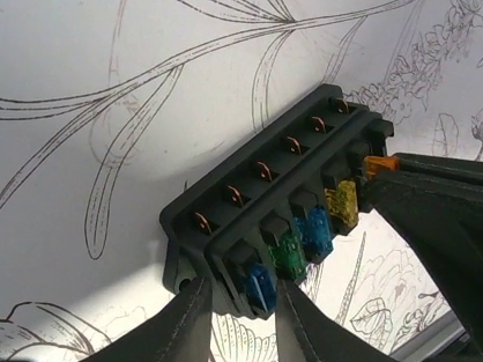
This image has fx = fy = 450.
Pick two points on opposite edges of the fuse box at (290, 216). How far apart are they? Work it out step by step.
True size ≈ 5.2 cm
Edges: (229, 156), (328, 254)
Size in pixels = √((328 - 229)² + (254 - 156)²) = 139 px
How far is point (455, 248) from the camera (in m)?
0.156
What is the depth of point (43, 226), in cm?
12.8
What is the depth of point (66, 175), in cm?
12.8
